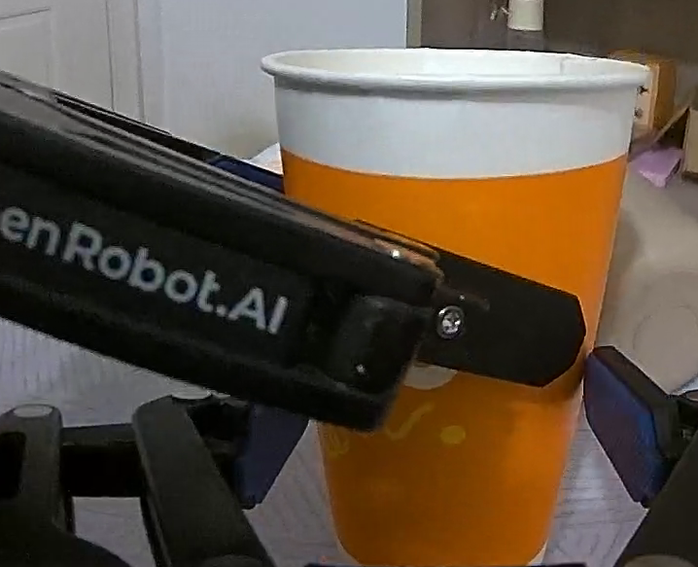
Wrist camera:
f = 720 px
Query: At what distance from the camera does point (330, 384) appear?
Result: 7.3 cm.
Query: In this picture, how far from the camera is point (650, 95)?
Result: 73.1 cm.
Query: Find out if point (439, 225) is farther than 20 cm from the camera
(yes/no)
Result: No.
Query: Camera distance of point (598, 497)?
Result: 21.5 cm.
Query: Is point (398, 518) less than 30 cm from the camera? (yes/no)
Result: Yes.
